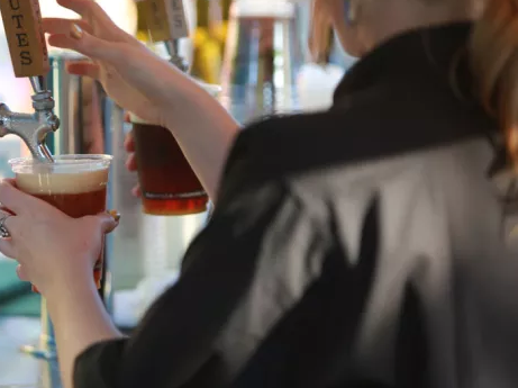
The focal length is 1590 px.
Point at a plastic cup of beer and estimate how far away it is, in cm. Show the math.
Position in the image: (69, 187)
Endpoints: (16, 159), (103, 237)
Size in the image = √((103 - 16)² + (237 - 159)²) = 117 px
True size ≈ 10.7 cm
Distance from the camera = focal length · true size / size in the image = 1590 · 10.7 / 117 = 145.4 cm
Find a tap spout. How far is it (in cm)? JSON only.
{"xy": [17, 123], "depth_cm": 145.0}
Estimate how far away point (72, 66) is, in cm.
173.9
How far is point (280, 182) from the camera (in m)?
1.193
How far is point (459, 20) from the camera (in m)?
1.272
